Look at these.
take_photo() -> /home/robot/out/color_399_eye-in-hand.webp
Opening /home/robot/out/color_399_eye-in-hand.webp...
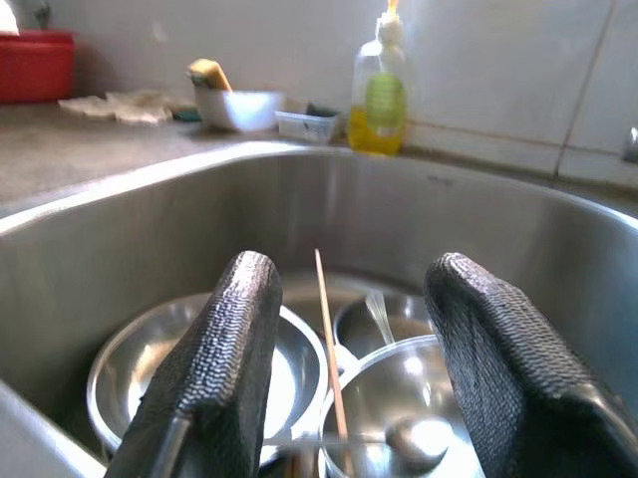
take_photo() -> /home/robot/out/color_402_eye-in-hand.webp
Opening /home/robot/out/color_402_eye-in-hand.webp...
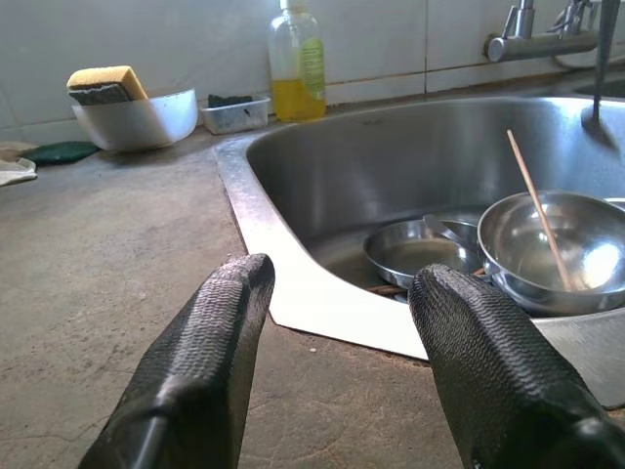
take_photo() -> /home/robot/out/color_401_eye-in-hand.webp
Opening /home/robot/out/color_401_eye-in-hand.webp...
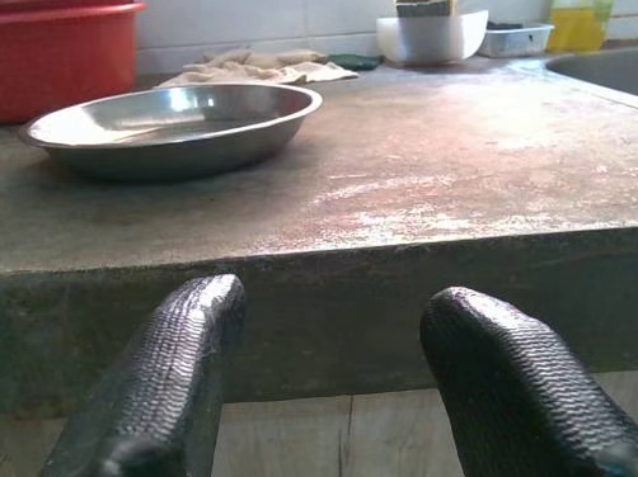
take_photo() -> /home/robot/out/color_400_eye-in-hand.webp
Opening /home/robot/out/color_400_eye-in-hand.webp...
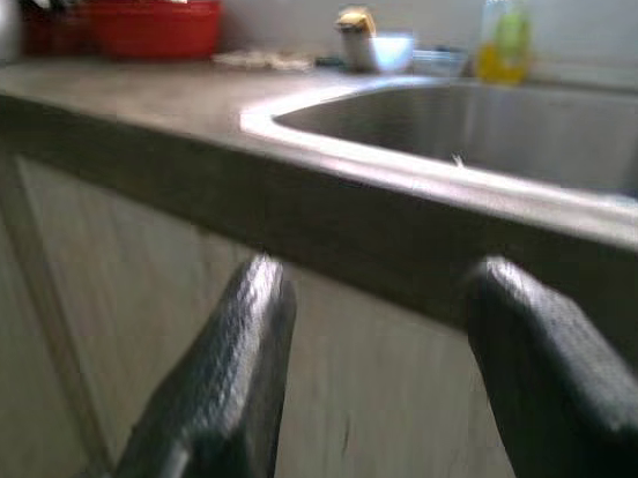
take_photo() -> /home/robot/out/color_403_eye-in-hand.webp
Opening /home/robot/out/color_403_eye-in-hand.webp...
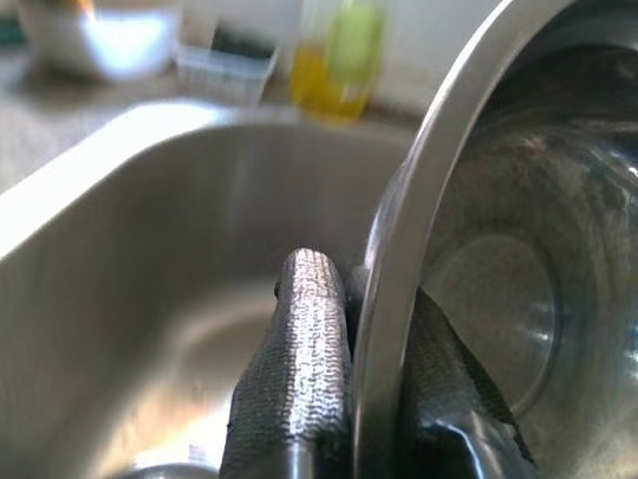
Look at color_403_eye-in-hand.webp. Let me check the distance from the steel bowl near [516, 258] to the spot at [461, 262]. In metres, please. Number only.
0.020
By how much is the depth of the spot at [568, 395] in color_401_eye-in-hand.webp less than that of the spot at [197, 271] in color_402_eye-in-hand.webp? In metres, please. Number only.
0.130
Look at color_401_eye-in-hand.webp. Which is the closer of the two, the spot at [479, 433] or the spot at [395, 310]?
spot at [479, 433]
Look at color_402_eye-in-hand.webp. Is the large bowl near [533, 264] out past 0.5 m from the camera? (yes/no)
No
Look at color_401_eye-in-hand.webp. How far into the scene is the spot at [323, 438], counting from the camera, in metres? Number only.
0.285
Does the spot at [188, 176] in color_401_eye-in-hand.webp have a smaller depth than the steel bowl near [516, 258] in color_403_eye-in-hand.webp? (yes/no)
No
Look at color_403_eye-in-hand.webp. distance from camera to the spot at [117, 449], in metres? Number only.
0.332
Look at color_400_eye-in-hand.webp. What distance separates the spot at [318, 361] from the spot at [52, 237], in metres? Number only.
0.489
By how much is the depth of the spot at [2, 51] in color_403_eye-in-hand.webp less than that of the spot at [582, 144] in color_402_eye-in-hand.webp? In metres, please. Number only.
0.097
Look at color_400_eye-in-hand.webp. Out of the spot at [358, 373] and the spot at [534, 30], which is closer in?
spot at [358, 373]
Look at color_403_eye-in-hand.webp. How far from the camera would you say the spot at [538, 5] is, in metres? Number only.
0.069
